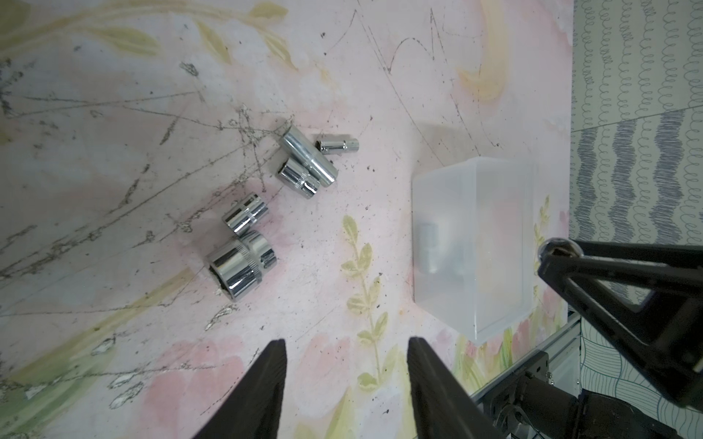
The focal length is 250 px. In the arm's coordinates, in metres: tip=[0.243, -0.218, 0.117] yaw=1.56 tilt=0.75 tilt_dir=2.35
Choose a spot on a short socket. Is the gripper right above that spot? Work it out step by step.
Short socket: pixel (294, 174)
Where the gripper would land: (270, 291)
Gap right in the picture ≈ 0.010 m
Gap up in the picture ≈ 0.079 m
Picture right, in the arm's axes = (cos(yaw), sin(yaw)) = (cos(1.56), sin(1.56)) = (0.011, 1.000)
Picture up, in the arm's axes = (-sin(yaw), cos(yaw)) = (-1.000, 0.011)
Move = gap right × picture right + gap up × picture up = 0.010 × (0.011, 1.000) + 0.079 × (-1.000, 0.011) = (-0.079, 0.011) m
Target = tip + move = (0.243, -0.218) + (-0.079, 0.011) = (0.164, -0.207) m
Length of the move = √((-0.079)² + 0.011²) = 0.080 m
Lined up (within 0.02 m)? 0.080 ≥ 0.02, so no
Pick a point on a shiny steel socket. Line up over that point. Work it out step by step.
Shiny steel socket: pixel (294, 141)
Where the gripper would land: (270, 291)
Gap right in the picture ≈ 0.010 m
Gap up in the picture ≈ 0.101 m
Picture right, in the arm's axes = (cos(yaw), sin(yaw)) = (cos(1.56), sin(1.56)) = (0.011, 1.000)
Picture up, in the arm's axes = (-sin(yaw), cos(yaw)) = (-1.000, 0.011)
Move = gap right × picture right + gap up × picture up = 0.010 × (0.011, 1.000) + 0.101 × (-1.000, 0.011) = (-0.101, 0.011) m
Target = tip + move = (0.243, -0.218) + (-0.101, 0.011) = (0.142, -0.207) m
Length of the move = √((-0.101)² + 0.011²) = 0.102 m
Lined up already (within 0.02 m)? 0.102 ≥ 0.02, so no
